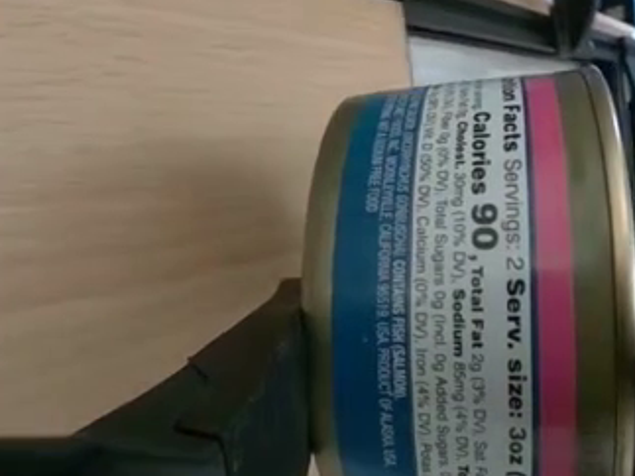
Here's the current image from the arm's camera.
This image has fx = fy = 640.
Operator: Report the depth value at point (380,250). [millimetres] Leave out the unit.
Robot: 85
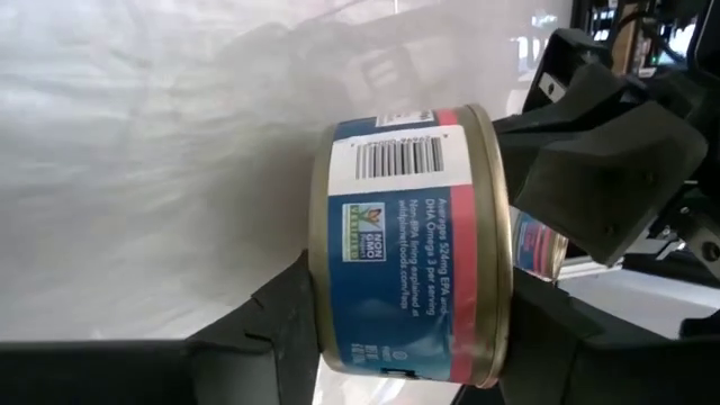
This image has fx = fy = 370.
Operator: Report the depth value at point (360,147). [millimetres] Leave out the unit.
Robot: 93
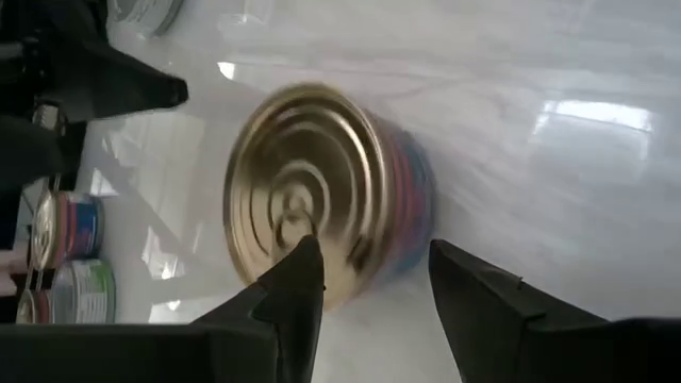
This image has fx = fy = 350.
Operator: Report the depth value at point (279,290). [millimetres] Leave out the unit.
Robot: 70
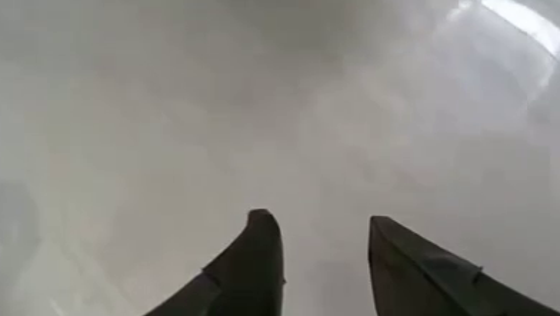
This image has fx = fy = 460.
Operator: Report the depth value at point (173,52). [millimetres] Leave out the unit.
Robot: 213
